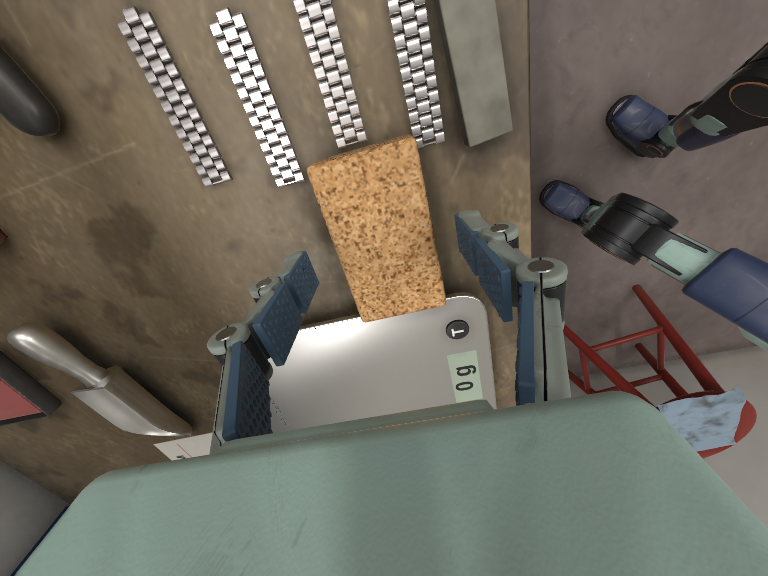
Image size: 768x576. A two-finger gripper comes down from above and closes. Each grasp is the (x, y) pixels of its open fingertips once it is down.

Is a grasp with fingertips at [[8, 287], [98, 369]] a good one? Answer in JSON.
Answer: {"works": false, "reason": "finger_hits_object"}

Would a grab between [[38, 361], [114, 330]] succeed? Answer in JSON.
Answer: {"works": false, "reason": "off_balance"}

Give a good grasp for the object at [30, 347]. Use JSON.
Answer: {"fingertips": [[72, 378], [175, 391]]}

